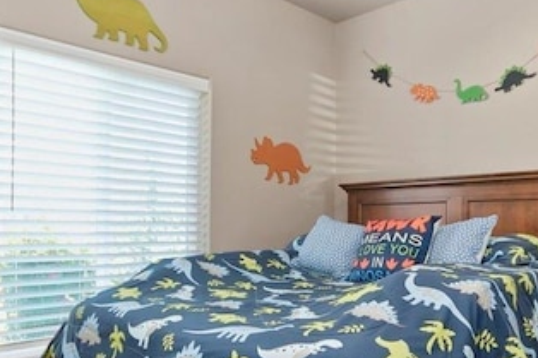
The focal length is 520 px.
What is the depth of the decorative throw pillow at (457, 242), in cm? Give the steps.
Opposite edges: (426, 262), (496, 215)
Physical size ≈ 40.2 cm
Apparent size = sqrt((496 - 426)^2 + (262 - 215)^2) = 84 px
Depth = focal length * physical size / apparent size = 520 * 40.2 / 84 = 248.9 cm
